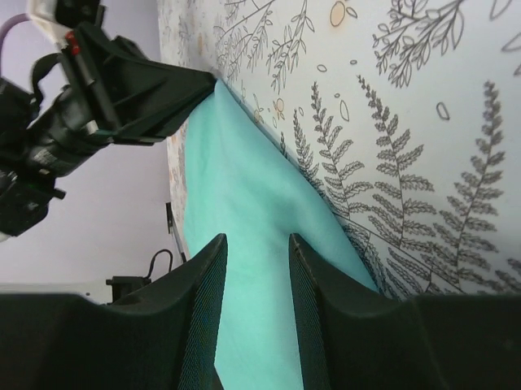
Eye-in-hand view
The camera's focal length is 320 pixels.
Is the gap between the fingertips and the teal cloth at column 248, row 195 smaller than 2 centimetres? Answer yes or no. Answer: No
